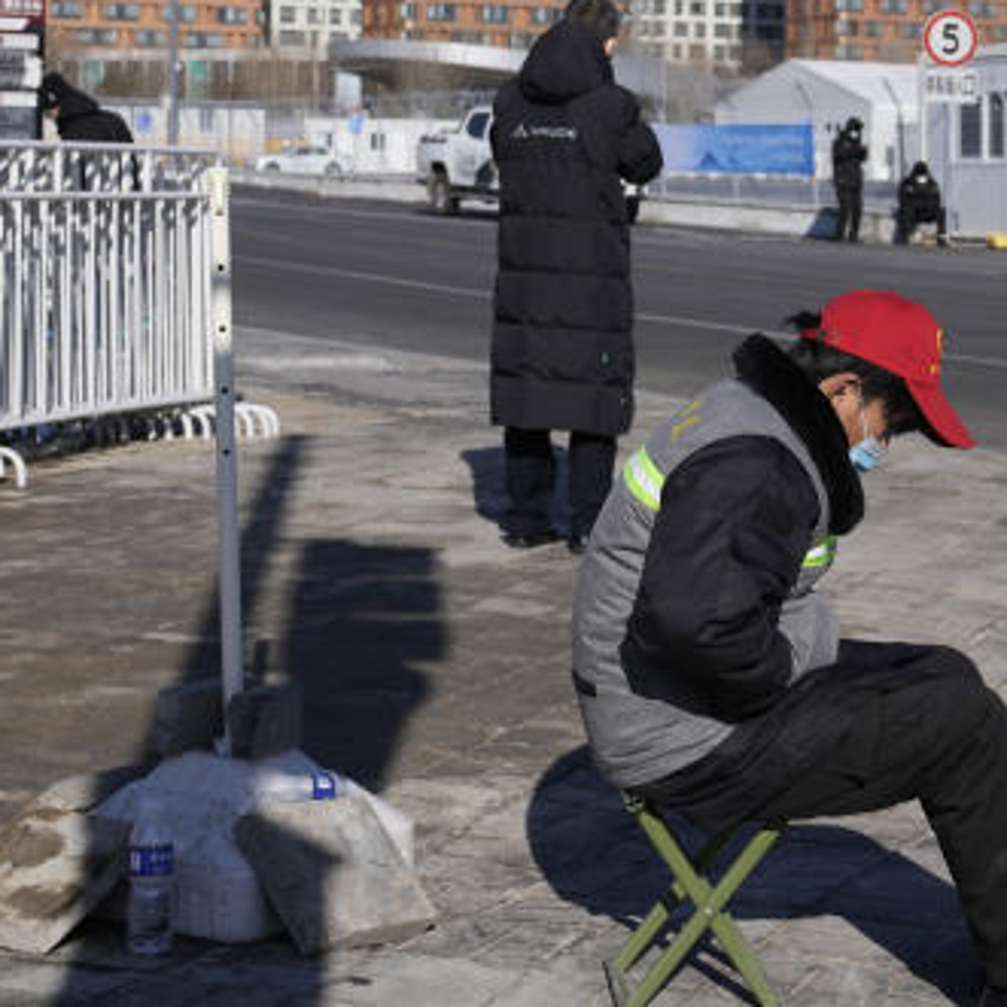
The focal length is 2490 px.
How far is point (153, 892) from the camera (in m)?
4.754
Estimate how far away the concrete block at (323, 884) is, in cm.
475.4
